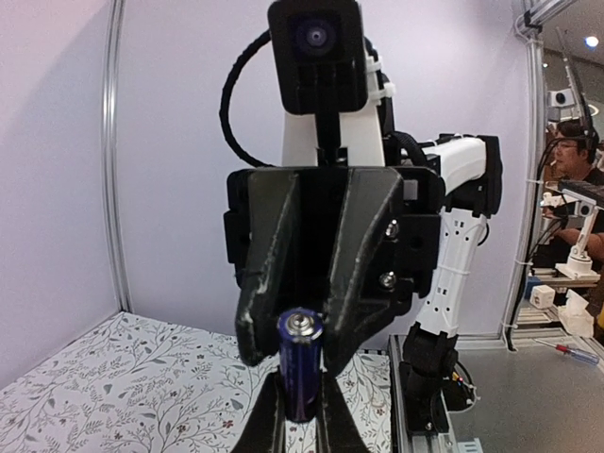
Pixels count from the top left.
The surface at [266, 406] is at a depth of 7.2 centimeters.
Relative to the camera, the surface at [203, 110] sits at a depth of 68.9 centimeters.
Of the surface at [76, 58] and the surface at [303, 434], the lower depth value goes to the surface at [303, 434].
The camera depth at the surface at [77, 196] is 66.0 centimeters.
